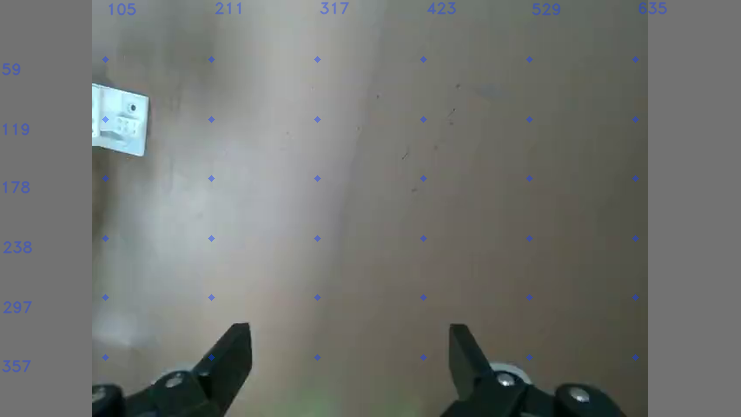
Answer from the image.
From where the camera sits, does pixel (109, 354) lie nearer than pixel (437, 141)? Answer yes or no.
No
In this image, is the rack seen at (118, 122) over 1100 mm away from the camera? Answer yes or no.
No
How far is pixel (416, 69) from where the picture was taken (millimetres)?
510 mm
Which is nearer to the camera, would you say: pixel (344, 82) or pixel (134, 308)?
Pixel (344, 82)
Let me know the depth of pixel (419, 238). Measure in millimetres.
563 mm
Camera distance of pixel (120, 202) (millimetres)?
592 mm
